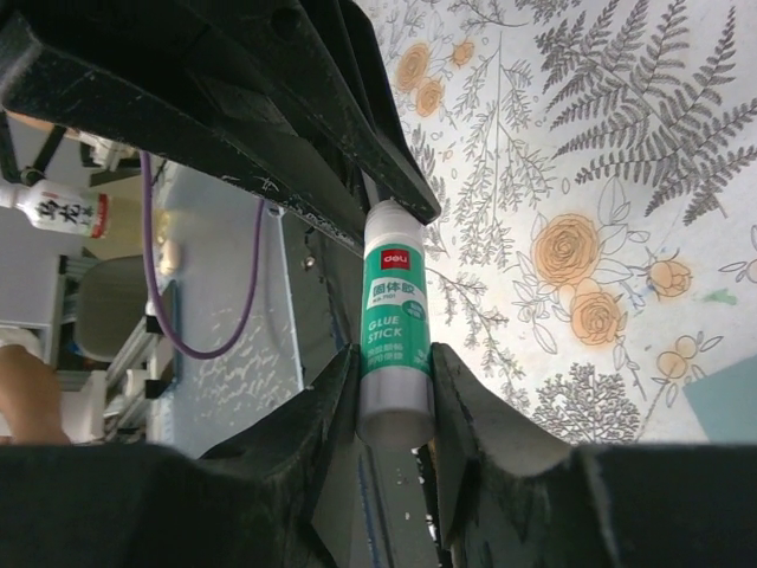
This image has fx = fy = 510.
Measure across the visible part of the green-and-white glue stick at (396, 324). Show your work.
Real span ≈ 1.8 cm
Endpoints: (362, 324), (427, 324)
Span in pixels = 427 - 362 = 65 px
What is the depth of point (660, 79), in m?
0.246
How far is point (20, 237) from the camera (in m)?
2.059
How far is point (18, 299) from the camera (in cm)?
202.5
